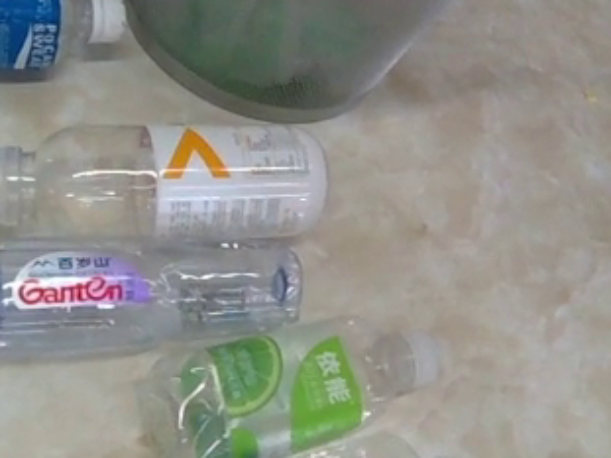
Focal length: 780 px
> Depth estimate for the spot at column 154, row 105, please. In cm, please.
50.2 centimetres, roughly.
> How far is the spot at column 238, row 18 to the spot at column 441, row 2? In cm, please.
Close to 12.3 centimetres.
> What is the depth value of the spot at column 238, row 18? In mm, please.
Somewhere near 451 millimetres.
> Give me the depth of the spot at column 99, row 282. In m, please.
About 0.376 metres from the camera.
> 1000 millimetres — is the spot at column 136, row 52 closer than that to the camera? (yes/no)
Yes
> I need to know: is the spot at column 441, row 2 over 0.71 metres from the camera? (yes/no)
No
